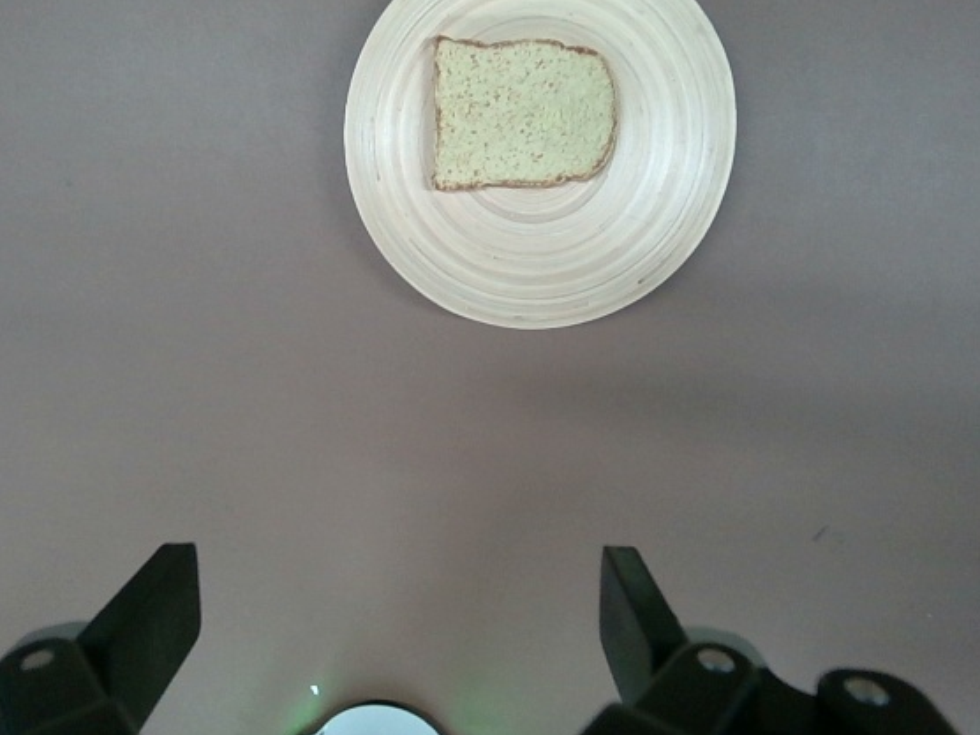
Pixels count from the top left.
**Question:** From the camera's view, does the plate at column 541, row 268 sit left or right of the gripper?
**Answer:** right

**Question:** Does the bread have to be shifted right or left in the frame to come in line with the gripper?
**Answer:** left

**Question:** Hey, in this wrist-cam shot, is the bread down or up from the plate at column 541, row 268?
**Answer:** up

